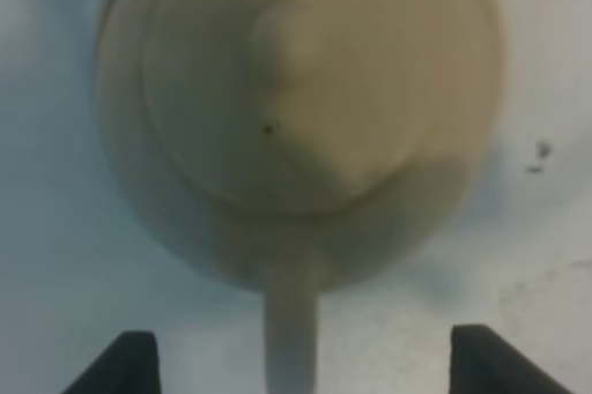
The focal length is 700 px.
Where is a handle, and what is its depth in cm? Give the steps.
Pixel: (290, 314)
Opposite edges: (265, 336), (316, 336)
Size in pixels = 316 - 265 = 51 px
True size ≈ 1.5 cm
Depth = focal length * true size / size in pixels = 700 * 1.5 / 51 = 20.6 cm
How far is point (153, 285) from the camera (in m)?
0.20
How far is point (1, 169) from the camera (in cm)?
20.4
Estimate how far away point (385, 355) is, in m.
0.20
